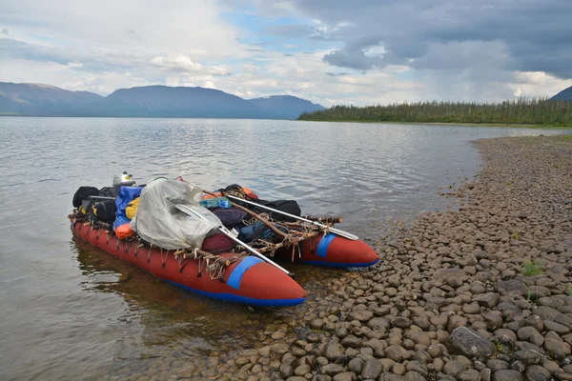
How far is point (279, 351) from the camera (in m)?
5.80
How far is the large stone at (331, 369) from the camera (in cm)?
498.0
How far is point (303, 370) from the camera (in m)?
5.14
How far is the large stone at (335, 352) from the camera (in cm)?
539.5
